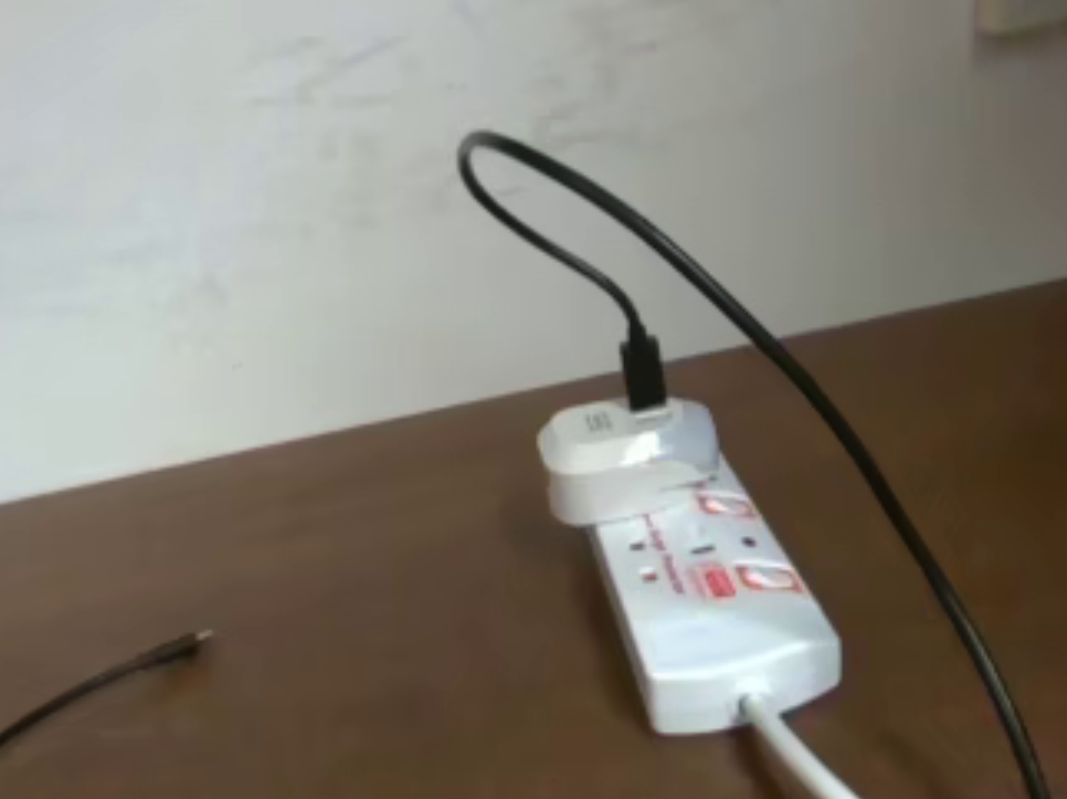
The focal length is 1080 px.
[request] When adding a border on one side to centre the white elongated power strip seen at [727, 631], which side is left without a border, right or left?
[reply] left
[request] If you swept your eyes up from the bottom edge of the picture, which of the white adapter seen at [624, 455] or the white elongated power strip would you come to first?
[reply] the white elongated power strip
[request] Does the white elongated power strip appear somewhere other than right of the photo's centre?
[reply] no
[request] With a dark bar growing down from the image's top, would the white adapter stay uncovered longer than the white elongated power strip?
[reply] no
